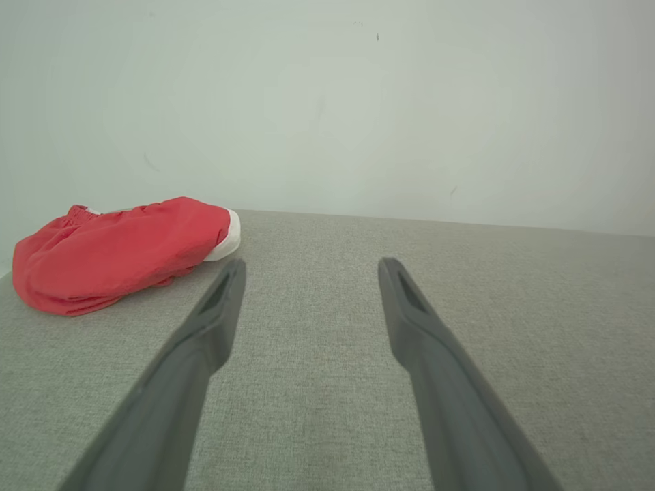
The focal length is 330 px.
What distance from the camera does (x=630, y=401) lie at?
230 millimetres

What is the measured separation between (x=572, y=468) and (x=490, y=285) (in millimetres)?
173

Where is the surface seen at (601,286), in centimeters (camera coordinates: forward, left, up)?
(35.9, -29.3, -4.4)

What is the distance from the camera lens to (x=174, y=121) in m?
0.589

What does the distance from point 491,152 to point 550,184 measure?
0.144 m

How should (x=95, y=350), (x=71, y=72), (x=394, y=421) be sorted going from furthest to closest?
(x=71, y=72), (x=95, y=350), (x=394, y=421)

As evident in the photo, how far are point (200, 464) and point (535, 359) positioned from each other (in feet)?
0.810

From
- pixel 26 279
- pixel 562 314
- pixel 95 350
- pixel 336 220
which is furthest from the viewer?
pixel 336 220

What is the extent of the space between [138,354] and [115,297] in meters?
0.069

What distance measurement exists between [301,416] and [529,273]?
0.297 metres

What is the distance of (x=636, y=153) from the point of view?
0.640m

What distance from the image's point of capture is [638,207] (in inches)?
26.99

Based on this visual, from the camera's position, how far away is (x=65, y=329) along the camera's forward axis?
249mm

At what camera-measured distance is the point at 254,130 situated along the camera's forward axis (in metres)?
0.602

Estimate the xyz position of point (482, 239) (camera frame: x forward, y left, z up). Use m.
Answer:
(0.440, -0.202, 0.007)

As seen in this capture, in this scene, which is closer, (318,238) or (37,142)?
(318,238)

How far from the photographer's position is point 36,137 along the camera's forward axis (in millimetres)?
590

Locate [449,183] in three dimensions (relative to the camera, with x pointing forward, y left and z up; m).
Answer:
(0.655, -0.235, 0.119)

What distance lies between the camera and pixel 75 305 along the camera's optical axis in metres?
0.258

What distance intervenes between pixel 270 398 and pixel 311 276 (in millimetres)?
135

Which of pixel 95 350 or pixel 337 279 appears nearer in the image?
pixel 95 350

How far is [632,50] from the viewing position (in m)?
0.568
